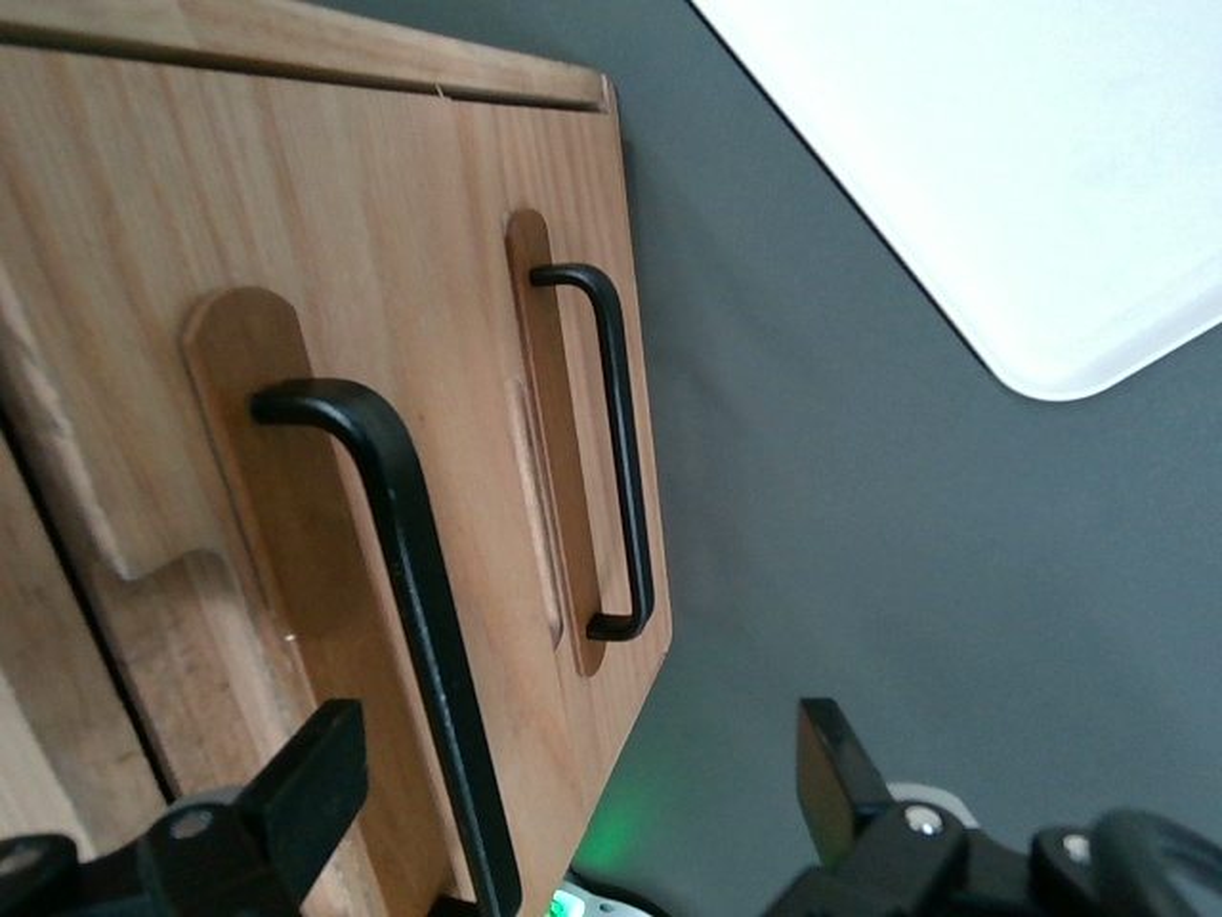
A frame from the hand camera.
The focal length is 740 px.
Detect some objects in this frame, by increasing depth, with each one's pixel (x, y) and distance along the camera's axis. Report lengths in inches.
- wooden cabinet: [73, 761]; 5.1 in
- wooden cabinet: [159, 161]; 5.5 in
- white tray: [1049, 172]; 12.5 in

